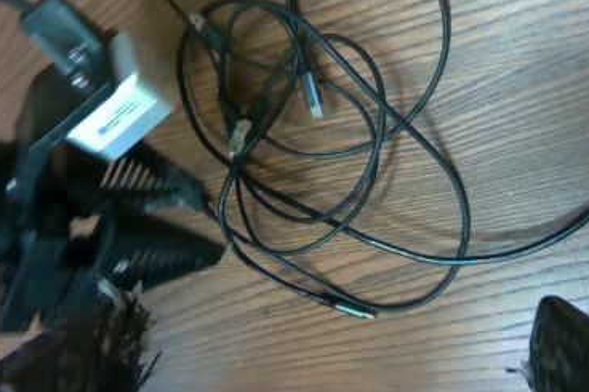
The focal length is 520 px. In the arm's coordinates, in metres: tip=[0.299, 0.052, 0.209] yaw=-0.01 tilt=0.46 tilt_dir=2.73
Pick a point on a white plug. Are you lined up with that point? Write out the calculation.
White plug: at (112, 114)
Spot straight below the gripper: (511, 103)
Gap right in the picture ~ -0.137 m
Gap up in the picture ~ 0.011 m, after correcting for the viewing angle (in raw pixels, the point is below the landing spot)
Picture right, in the arm's axes = (cos(yaw), sin(yaw)) = (cos(-0.01), sin(-0.01)) = (1.000, -0.010)
Picture up, in the arm's axes = (-sin(yaw), cos(yaw)) = (0.010, 1.000)
Move = gap right * picture right + gap up * picture up = -0.137 * (1.000, -0.010) + 0.011 * (0.010, 1.000) = (-0.137, 0.012) m
New position = tip + move = (0.299, 0.052) + (-0.137, 0.012) = (0.162, 0.064) m
Length of the move = sqrt((-0.137)**2 + 0.012**2) = 0.138 m
Lined up (within 0.02 m)? 0.138 >= 0.02, so no
